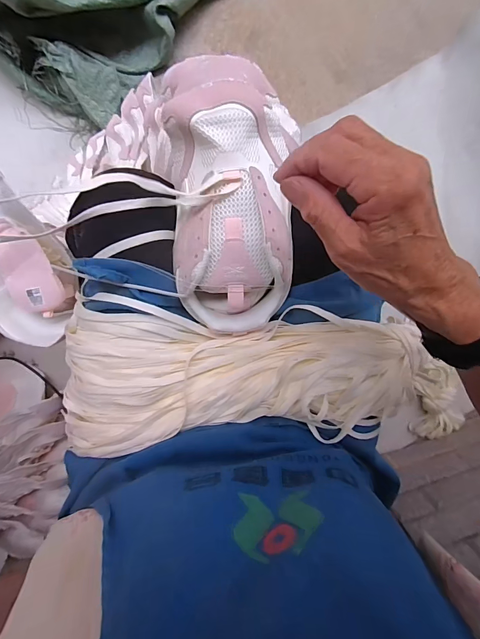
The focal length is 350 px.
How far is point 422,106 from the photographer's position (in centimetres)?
76.5

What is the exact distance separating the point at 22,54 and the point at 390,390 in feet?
2.78

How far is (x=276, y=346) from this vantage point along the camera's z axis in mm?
365

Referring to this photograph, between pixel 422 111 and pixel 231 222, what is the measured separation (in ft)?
2.32

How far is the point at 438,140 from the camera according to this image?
0.77m

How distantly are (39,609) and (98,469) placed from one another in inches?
5.85

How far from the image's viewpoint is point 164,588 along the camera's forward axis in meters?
0.21

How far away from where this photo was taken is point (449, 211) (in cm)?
80.3

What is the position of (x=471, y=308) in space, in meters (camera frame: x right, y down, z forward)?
(0.136, -0.007, 0.206)

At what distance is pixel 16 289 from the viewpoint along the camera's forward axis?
473mm

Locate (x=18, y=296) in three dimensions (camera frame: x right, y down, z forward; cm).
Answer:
(-30.3, -3.1, 47.8)

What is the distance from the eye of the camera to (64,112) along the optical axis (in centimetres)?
71.1

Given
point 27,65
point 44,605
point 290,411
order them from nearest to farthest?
point 44,605, point 290,411, point 27,65

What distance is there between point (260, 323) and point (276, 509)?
0.17 meters

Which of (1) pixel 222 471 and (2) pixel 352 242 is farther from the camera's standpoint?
(1) pixel 222 471

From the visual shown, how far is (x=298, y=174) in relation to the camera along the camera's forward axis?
20.5 centimetres

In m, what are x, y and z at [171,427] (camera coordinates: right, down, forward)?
(-0.070, 0.112, 0.361)

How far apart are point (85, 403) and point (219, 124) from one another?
30.6 centimetres

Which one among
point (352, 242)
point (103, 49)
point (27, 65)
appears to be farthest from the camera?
point (103, 49)

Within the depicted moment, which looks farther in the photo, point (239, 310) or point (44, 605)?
point (239, 310)

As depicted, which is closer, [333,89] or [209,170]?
[209,170]

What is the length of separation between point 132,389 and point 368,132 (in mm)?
298

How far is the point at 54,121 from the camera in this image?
71.5 centimetres
